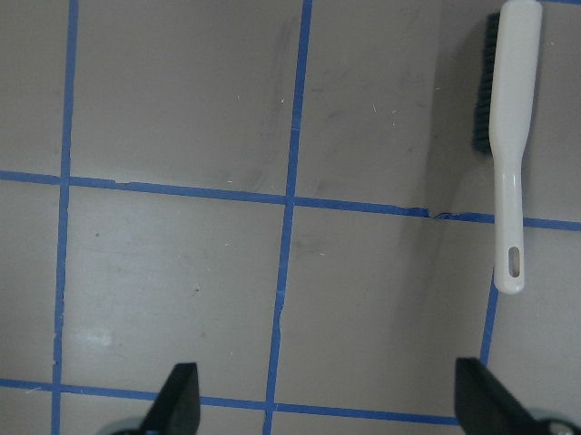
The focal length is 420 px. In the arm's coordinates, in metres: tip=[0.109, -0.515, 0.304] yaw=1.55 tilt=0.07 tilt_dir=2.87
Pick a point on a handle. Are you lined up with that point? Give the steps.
Handle: pixel (509, 263)
Where the gripper would land: (301, 260)
Offset right in the image ≈ 0.185 m
Offset up in the image ≈ 0.005 m
Image right, in the arm's axes = (cos(yaw), sin(yaw)) = (cos(1.55), sin(1.55)) = (0.021, 1.000)
Image up, in the arm's axes = (-sin(yaw), cos(yaw)) = (-1.000, 0.021)
Move = offset right · image right + offset up · image up = 0.185 · (0.021, 1.000) + 0.005 · (-1.000, 0.021) = (-0.001, 0.185) m
Goal = tip + move = (0.109, -0.515) + (-0.001, 0.185) = (0.108, -0.330) m
Distance to move = √((-0.001)² + 0.185²) = 0.185 m
Lined up (within 0.02 m)? 0.185 ≥ 0.02, so no
